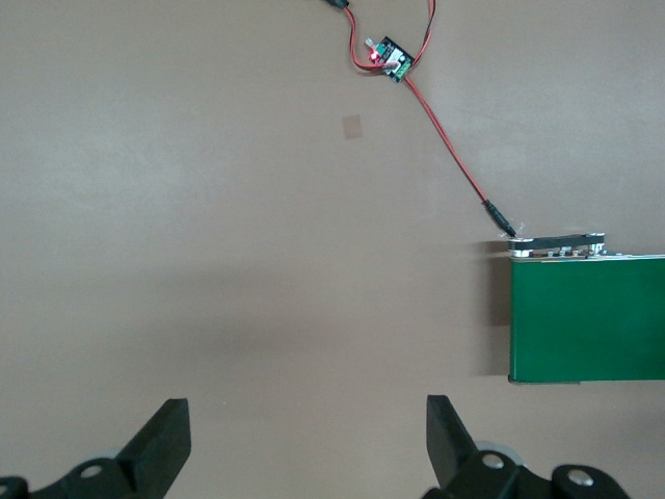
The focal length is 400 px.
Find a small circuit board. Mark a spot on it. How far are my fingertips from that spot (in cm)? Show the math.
Where the fingertips would meet: at (310, 406), depth: about 16.4 cm
Small circuit board: at (387, 52), depth: about 50.5 cm
Forward = object depth - fingertip depth = 50.5 - 16.4 = 34.1 cm
Right of the fingertips: about 7.5 cm
Down from the fingertips: about -31.7 cm
Straight-line distance = sqrt(forward^2 + right^2 + down^2) = sqrt(34.1^2 + 7.5^2 + (-31.7)^2) = 47.2 cm
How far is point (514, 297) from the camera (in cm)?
48.0
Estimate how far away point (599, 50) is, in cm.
49.3
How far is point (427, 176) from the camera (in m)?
0.531
